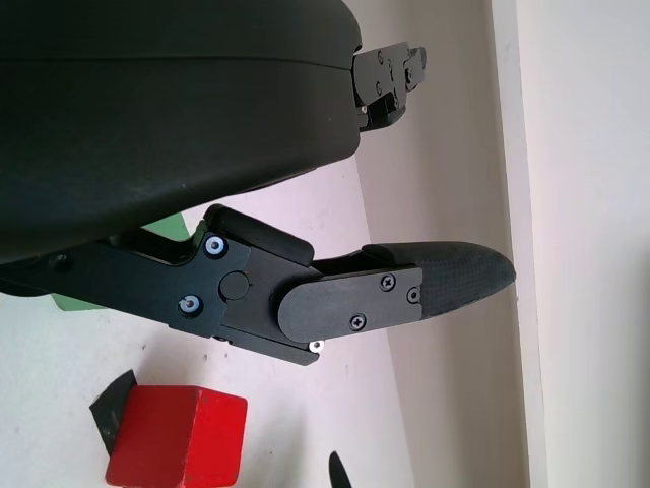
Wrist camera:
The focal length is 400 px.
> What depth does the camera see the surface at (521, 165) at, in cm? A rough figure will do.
45 cm from the camera.
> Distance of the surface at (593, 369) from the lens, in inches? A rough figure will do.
19 in from the camera.
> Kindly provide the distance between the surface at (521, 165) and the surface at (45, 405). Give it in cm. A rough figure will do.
About 47 cm.
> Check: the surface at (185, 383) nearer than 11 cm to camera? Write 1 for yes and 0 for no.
0
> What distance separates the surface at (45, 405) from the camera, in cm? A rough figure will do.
Roughly 17 cm.
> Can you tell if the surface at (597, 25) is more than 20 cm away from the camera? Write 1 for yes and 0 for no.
1
